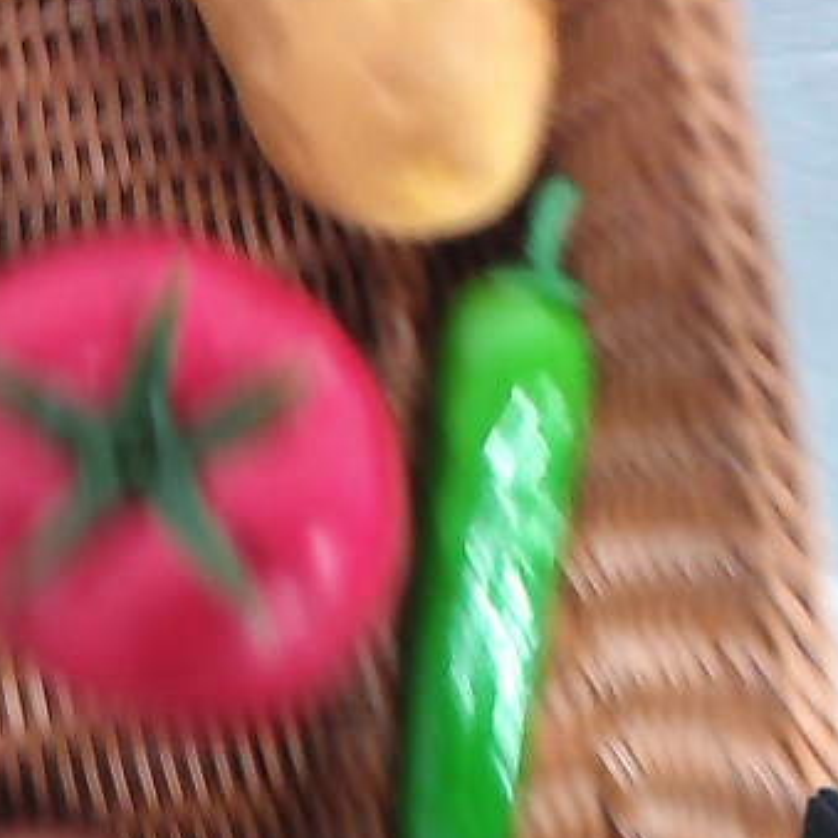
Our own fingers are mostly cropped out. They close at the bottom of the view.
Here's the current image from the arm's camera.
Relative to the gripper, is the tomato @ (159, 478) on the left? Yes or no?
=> Yes
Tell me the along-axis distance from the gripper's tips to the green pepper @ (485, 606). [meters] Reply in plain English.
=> In the pointing direction, the distance still to close between the jaws and the green pepper @ (485, 606) is 0.090 m.
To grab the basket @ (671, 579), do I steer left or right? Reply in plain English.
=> To bring the tool in line with the basket @ (671, 579), nudge it right.
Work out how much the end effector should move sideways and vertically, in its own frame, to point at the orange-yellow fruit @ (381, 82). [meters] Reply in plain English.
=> The sideways and vertical offset from the gripper's axis to the orange-yellow fruit @ (381, 82) is 0.003 m left and 0.079 m up.
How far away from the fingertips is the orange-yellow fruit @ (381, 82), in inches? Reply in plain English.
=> The orange-yellow fruit @ (381, 82) lies roughly 5.0 in from the fingertips.
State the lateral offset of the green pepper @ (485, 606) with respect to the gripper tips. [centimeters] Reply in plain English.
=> The side-to-side move that centers the gripper on the green pepper @ (485, 606) is 1.6 cm right.
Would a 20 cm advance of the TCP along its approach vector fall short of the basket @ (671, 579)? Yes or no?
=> No
